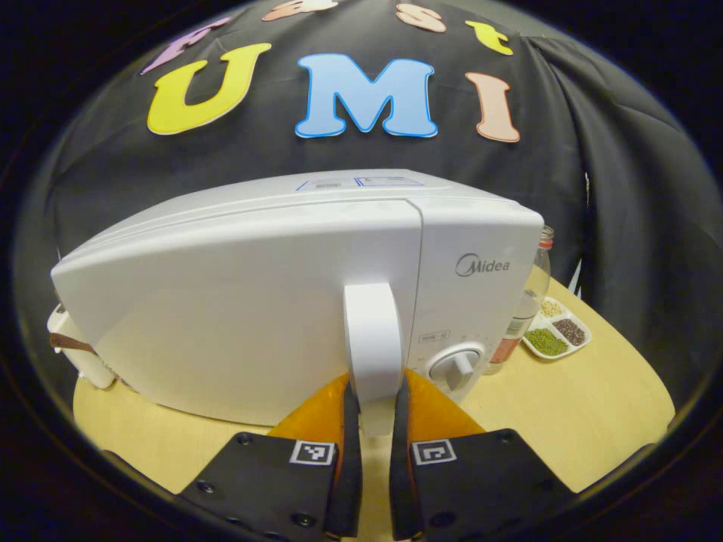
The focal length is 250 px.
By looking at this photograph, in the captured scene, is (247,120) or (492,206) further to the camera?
(247,120)

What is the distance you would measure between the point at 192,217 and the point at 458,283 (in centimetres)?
14.7

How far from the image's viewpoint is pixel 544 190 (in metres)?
0.60

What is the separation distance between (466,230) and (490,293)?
47 mm

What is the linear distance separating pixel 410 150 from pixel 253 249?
1.978 ft

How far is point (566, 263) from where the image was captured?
2.253ft

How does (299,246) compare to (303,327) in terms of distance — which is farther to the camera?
(303,327)

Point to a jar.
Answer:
(528, 299)

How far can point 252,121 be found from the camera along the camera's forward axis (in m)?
0.42

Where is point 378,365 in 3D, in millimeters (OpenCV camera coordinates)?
(6, 43, 89)

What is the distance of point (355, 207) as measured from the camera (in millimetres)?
99

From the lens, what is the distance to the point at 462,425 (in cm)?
7.2

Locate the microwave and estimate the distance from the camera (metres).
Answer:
[315,301], 0.106 metres

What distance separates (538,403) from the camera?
21.5 centimetres

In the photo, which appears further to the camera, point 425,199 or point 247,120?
point 247,120

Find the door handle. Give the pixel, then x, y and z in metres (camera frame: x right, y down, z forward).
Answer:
(373, 339), at (0.004, 0.030, 0.088)

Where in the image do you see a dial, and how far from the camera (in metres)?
[456,366], 0.134 metres

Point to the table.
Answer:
(593, 406)

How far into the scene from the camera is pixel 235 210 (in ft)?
0.35

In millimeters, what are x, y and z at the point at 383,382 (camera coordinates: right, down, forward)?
(9, 56, 95)

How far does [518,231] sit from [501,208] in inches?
0.62

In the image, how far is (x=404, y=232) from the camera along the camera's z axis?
0.307ft
